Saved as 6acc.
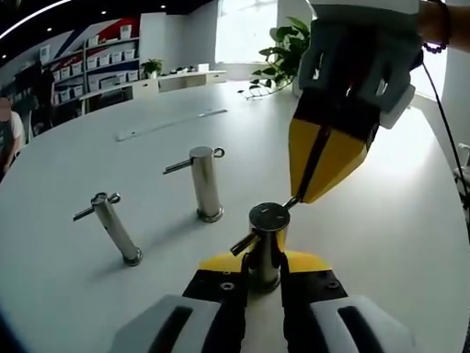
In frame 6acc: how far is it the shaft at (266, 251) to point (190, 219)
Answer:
0.101 meters
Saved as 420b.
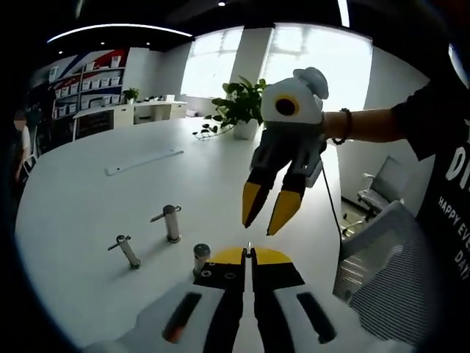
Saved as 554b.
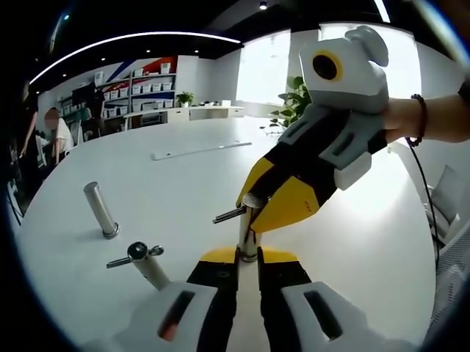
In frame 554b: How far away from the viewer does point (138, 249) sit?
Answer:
0.062 meters
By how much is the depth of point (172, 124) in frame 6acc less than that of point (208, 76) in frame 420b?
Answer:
2.561 meters
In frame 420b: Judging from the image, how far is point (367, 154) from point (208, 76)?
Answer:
3.556 meters
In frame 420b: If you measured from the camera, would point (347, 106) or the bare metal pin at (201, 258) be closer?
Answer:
the bare metal pin at (201, 258)
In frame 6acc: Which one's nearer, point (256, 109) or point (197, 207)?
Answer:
point (197, 207)
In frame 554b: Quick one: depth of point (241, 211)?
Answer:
0.109 meters
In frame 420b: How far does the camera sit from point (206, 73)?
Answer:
2.991 meters
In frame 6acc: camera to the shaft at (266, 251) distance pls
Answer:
0.094 meters
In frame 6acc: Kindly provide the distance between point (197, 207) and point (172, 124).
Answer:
0.295 meters
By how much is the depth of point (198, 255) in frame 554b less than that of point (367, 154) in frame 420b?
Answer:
1.591 meters
